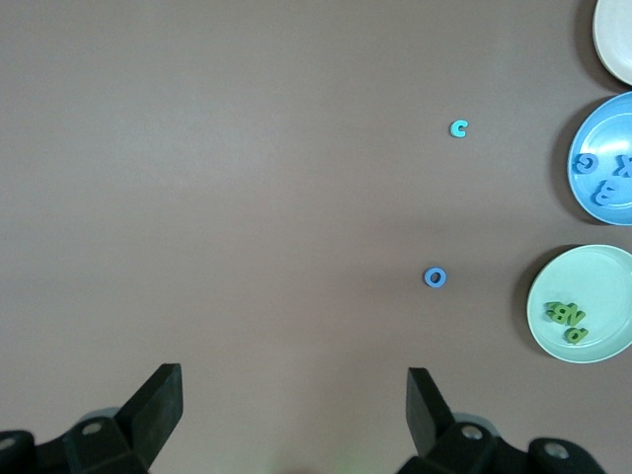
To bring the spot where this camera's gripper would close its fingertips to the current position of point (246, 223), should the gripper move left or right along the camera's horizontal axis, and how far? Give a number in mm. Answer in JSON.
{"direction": "left", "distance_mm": 106}

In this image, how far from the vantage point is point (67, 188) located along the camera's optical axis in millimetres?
605

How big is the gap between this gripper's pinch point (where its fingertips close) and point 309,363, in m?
0.51

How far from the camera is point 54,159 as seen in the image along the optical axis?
59.7 cm

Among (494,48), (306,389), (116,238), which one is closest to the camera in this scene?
(494,48)

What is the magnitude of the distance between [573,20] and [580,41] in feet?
0.11

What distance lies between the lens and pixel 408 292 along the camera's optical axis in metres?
0.63

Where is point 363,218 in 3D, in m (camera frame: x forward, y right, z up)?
(0.610, 0.071, 0.036)

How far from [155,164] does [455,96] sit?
0.47 meters

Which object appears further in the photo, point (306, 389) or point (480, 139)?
point (306, 389)

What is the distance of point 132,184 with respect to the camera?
0.60 metres

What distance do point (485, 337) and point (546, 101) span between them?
0.39 meters

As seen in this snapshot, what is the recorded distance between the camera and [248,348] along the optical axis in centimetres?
64.9

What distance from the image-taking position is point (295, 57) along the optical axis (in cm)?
56.9

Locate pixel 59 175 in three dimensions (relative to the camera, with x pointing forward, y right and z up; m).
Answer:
(0.601, -0.411, 0.105)

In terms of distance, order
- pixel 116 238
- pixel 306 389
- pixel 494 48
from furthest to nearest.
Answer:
pixel 306 389, pixel 116 238, pixel 494 48

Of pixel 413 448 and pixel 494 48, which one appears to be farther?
pixel 413 448

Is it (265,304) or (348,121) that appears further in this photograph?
(265,304)

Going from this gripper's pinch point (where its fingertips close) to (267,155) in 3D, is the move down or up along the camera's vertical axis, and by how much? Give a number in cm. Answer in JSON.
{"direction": "up", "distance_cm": 19.5}

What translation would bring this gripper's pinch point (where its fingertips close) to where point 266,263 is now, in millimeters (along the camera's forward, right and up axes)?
(459, -76, 27)

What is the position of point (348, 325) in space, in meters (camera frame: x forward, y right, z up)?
(0.641, 0.048, -0.141)

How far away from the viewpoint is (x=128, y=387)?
66.3cm

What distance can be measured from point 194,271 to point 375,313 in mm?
308

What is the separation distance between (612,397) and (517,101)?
53.4cm

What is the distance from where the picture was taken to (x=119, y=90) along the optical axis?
0.58 metres

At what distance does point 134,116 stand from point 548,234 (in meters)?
0.68

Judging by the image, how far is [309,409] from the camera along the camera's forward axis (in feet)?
2.19
